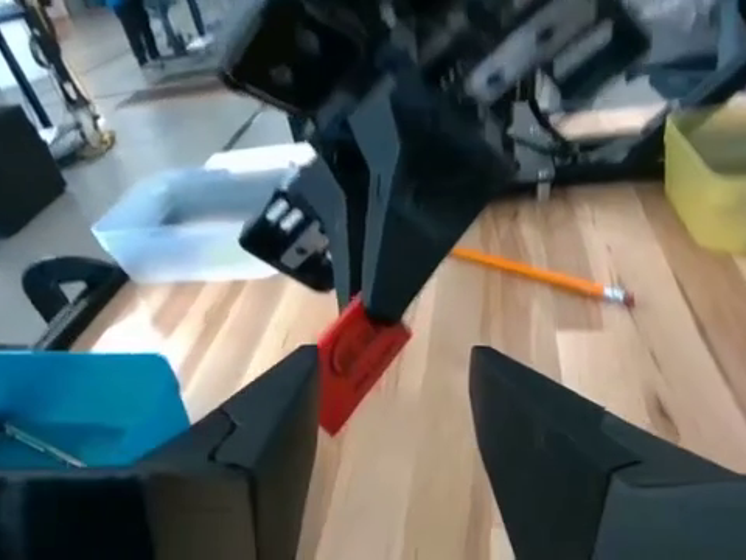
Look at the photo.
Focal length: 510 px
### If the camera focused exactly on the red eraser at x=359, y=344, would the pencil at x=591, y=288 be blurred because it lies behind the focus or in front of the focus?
behind the focus

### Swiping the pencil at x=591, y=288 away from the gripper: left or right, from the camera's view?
right

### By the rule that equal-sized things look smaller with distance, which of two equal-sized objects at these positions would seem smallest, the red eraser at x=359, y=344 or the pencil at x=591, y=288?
the pencil

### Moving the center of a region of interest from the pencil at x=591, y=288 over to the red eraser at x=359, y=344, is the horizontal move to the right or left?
left

